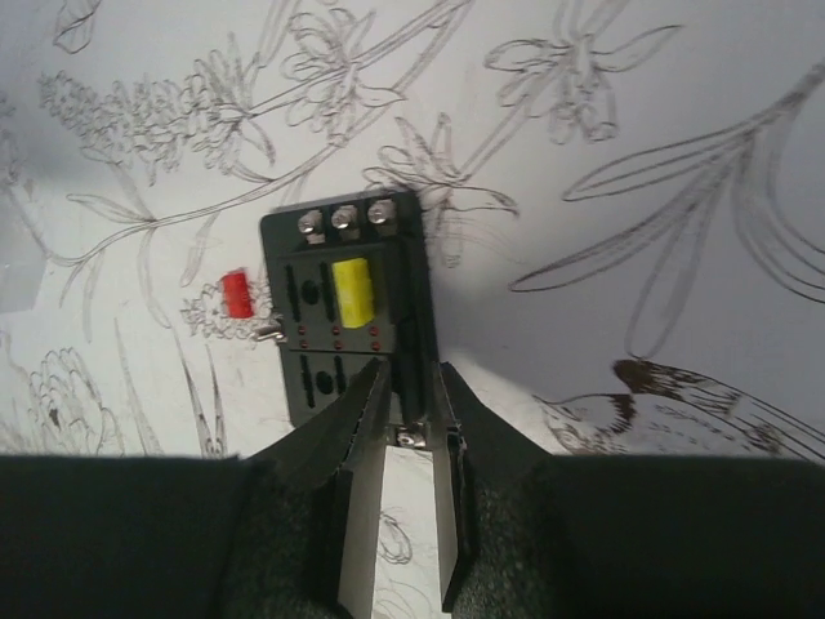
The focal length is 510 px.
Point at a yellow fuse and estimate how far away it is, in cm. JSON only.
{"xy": [351, 274], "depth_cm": 14.3}
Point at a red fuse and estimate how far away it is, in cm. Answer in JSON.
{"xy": [236, 286], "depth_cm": 21.1}
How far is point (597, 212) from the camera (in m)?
0.131
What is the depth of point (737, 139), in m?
0.112
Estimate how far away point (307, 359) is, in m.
0.176
